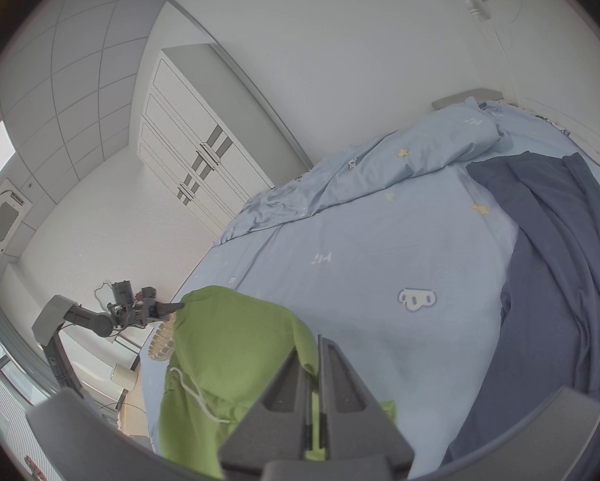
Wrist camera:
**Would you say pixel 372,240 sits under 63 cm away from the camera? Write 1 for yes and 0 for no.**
1

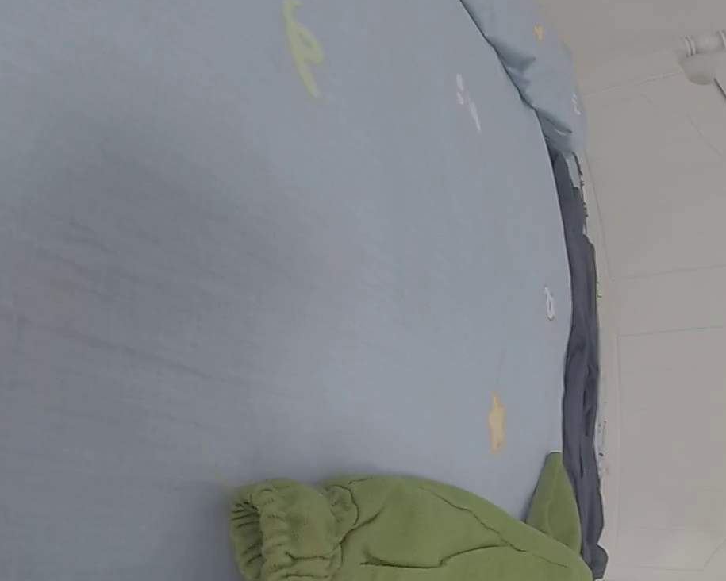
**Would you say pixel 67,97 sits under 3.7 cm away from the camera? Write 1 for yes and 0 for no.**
0

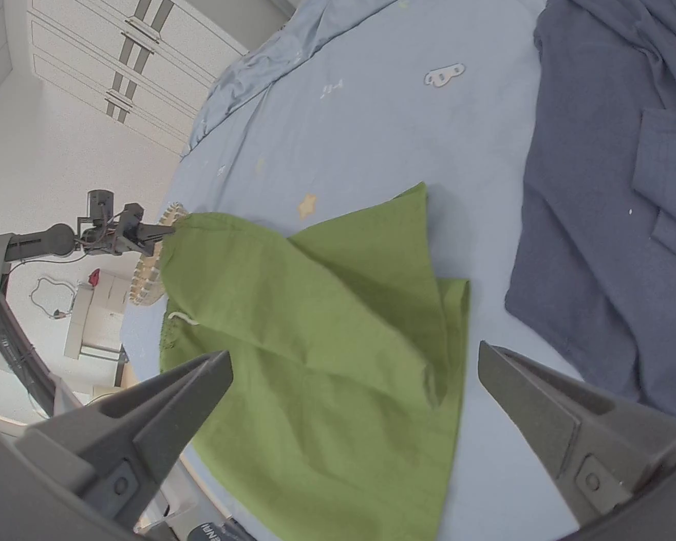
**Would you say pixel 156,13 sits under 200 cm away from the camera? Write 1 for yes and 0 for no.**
1

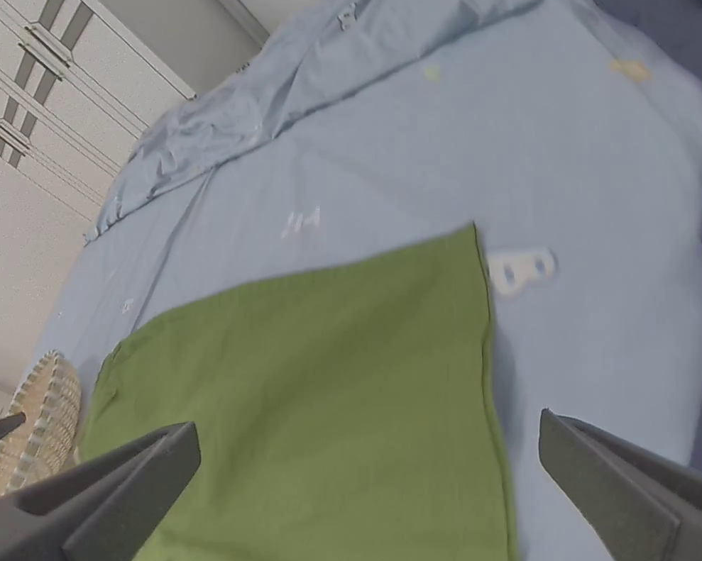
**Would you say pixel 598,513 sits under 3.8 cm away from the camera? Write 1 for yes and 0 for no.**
0

